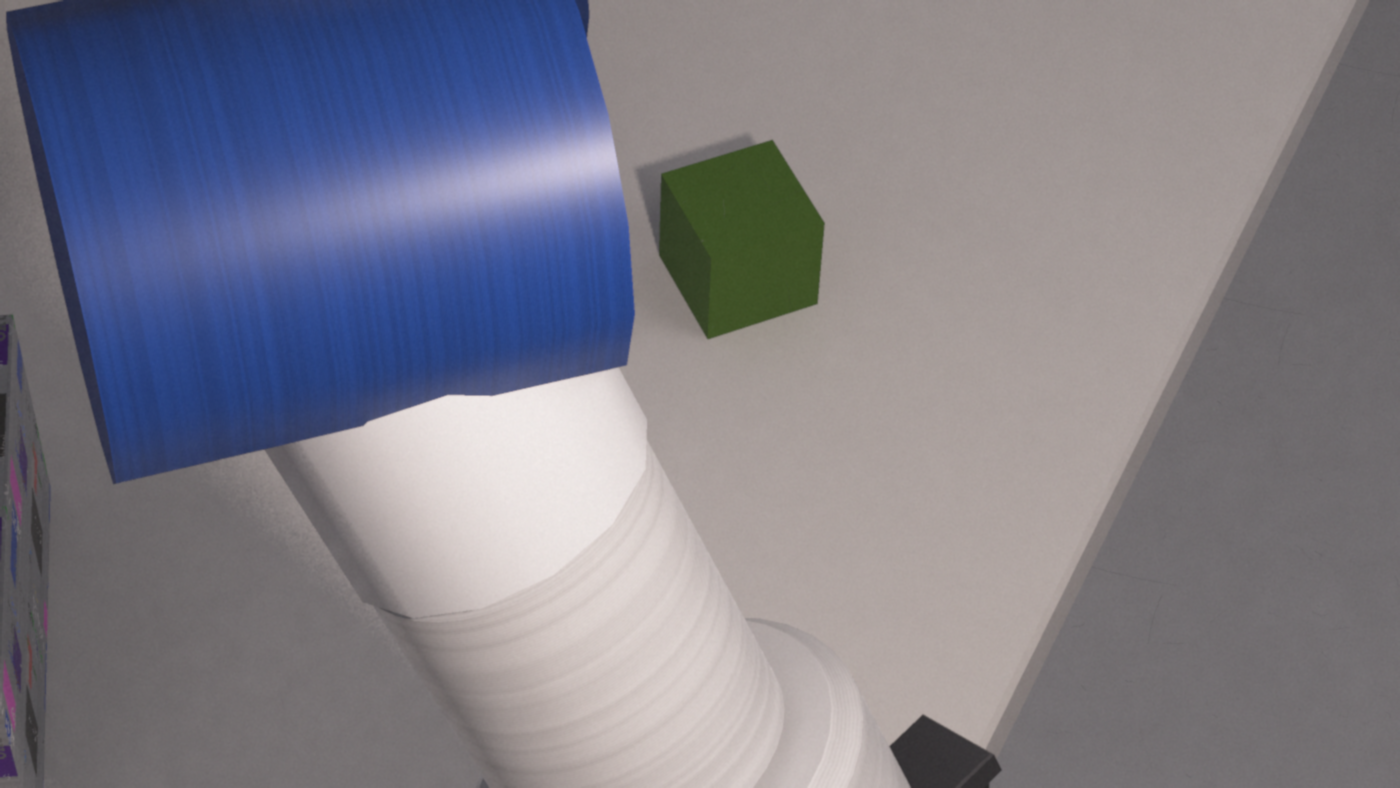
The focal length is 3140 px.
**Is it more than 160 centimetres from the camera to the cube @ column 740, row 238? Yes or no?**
no

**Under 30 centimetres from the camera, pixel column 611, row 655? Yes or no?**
no

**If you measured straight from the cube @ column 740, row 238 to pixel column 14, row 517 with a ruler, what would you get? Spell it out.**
twenty-three centimetres

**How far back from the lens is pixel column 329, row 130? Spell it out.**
forty-nine centimetres

